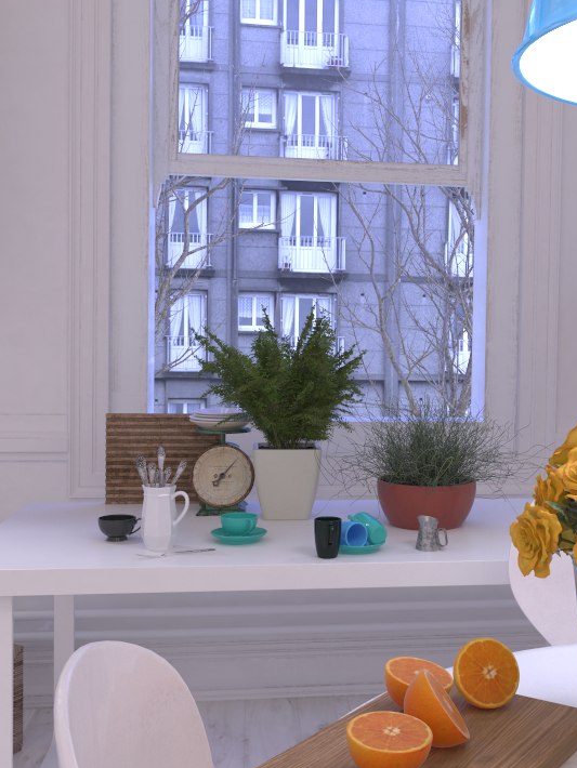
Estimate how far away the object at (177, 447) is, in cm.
252.0
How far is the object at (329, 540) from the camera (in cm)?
192.6
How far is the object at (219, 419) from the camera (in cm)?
244.4
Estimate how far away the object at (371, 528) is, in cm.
201.0
